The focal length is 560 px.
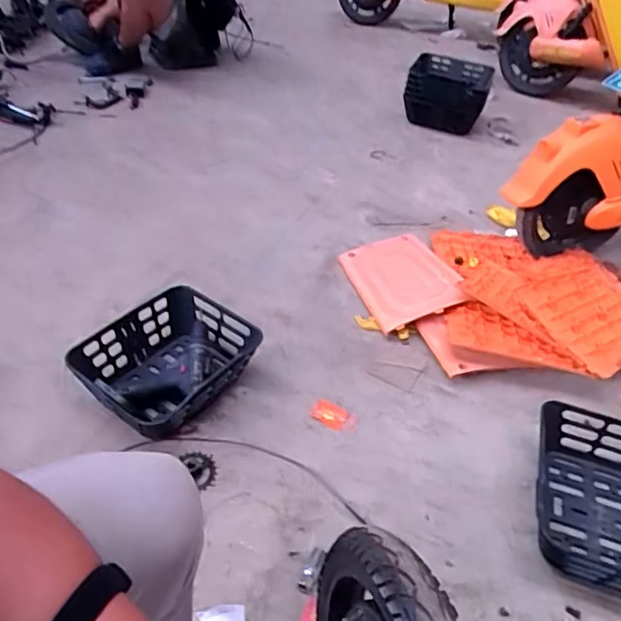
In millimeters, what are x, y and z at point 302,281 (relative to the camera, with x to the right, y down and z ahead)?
(-21, -78, 1510)

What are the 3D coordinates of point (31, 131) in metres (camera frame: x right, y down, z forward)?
(-0.887, -0.569, 1.772)

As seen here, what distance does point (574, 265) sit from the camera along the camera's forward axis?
1538mm

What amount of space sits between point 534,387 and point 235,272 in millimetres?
774

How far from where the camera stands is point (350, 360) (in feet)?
4.174

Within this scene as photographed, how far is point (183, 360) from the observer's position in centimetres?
115.1

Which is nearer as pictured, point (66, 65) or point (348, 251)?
point (348, 251)

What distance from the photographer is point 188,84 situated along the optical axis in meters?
2.579

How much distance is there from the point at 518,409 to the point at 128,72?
75.64 inches

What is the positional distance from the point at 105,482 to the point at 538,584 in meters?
0.777

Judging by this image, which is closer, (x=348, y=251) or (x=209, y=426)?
(x=209, y=426)

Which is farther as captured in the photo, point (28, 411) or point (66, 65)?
point (66, 65)

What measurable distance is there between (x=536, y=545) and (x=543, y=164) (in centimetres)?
96.9

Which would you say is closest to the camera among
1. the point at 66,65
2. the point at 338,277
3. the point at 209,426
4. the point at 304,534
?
the point at 304,534

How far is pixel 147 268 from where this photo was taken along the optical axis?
4.745 ft

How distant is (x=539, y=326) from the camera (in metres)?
1.309

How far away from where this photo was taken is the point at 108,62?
7.165 feet

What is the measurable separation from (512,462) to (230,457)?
544 millimetres

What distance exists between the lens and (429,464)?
107.2 cm

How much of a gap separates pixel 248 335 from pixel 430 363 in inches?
16.58

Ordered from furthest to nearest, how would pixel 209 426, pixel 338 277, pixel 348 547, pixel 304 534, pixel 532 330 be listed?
pixel 338 277, pixel 532 330, pixel 209 426, pixel 304 534, pixel 348 547

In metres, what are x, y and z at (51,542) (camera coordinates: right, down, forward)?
(-0.160, 0.143, 0.345)

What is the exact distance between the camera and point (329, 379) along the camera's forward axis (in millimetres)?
1215
